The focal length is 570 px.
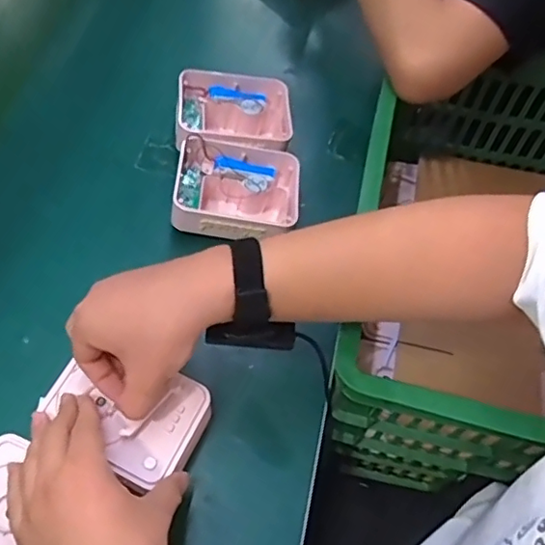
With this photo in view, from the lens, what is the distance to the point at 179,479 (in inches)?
17.43

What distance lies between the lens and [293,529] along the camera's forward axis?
18.81 inches

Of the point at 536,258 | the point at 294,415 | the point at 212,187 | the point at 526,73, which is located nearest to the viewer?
the point at 536,258

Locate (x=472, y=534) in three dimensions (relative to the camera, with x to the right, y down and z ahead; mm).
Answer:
(161, 214, 480)

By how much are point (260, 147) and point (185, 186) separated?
0.306 ft

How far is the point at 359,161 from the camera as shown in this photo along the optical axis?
0.692 meters

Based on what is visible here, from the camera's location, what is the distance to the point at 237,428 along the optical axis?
519 mm

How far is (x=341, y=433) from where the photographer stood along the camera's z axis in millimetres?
601

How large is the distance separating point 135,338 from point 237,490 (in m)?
0.177

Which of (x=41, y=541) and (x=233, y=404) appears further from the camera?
(x=233, y=404)

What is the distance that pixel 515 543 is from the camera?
37.4 cm

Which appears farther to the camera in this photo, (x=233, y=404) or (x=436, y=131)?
(x=436, y=131)

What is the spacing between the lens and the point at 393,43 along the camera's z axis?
632 mm

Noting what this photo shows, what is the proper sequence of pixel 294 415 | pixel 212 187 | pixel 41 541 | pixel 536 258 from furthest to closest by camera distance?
pixel 212 187 → pixel 294 415 → pixel 536 258 → pixel 41 541

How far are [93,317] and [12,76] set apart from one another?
53.3 cm

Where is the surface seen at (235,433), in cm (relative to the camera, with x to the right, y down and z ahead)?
(-3.4, 14.7, 51.7)

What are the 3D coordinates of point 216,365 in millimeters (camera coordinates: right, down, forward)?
(-54, 88, 539)

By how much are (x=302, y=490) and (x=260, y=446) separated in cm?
5.2

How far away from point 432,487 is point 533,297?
0.370 m

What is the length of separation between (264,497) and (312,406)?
9.1 centimetres

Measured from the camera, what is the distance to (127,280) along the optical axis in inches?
16.66

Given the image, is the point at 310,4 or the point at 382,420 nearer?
the point at 382,420

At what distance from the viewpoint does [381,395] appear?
0.465 meters
